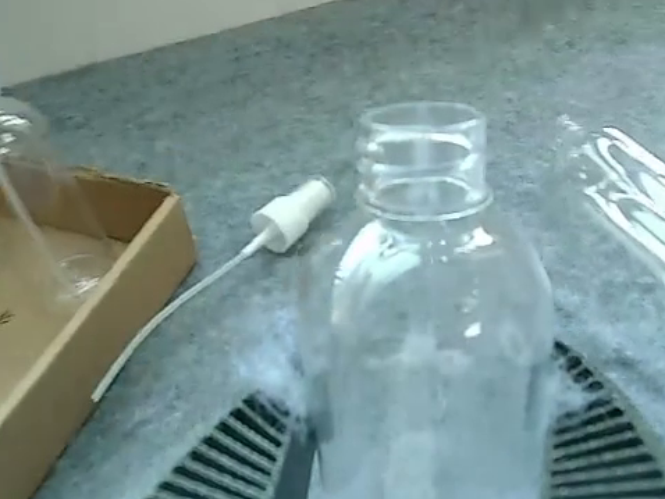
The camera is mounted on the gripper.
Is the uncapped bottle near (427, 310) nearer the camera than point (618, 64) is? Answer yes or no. yes
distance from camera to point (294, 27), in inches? 17.8 inches
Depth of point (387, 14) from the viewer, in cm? 45.4 centimeters
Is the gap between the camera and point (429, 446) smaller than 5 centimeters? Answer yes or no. no
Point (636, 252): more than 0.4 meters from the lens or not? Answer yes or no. no
